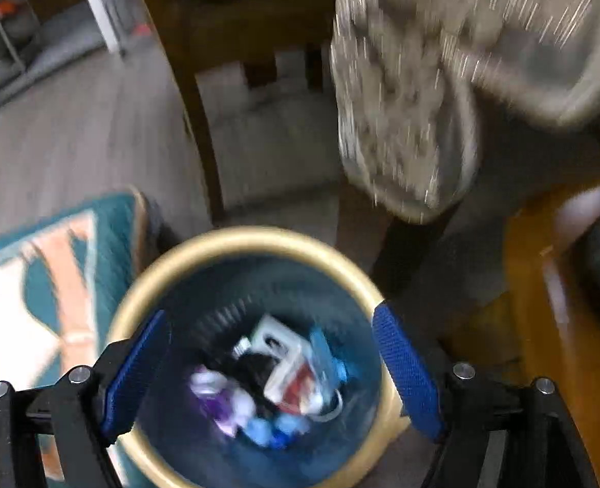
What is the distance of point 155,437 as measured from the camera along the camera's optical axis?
23.2 cm

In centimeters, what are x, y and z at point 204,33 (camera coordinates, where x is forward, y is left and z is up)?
(28.5, 10.3, 23.6)

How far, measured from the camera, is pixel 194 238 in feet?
2.011

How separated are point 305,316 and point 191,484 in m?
0.270

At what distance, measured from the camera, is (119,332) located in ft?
0.825

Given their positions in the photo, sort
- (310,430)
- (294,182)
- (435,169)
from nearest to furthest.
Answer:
1. (435,169)
2. (310,430)
3. (294,182)

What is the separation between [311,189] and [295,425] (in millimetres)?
458

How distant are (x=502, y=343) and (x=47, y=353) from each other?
44.1cm

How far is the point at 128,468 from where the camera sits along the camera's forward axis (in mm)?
213

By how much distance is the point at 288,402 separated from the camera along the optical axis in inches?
13.73

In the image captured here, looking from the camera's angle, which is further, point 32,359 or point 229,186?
point 229,186

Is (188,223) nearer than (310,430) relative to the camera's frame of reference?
No

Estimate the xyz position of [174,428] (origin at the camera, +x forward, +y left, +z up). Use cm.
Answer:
(28.3, 13.2, -20.4)

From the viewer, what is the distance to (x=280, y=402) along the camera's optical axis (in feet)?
1.116

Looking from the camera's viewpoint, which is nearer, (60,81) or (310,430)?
(310,430)

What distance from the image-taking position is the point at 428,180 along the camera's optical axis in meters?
0.193

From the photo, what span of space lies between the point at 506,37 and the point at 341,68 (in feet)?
0.415

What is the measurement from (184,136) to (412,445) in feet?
2.827

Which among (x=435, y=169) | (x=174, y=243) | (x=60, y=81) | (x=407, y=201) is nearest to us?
(x=435, y=169)

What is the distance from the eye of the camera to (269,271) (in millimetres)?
333

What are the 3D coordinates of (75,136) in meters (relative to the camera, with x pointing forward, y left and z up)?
(0.822, 0.755, 0.359)

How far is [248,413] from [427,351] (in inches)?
13.94

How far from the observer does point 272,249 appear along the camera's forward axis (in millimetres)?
299
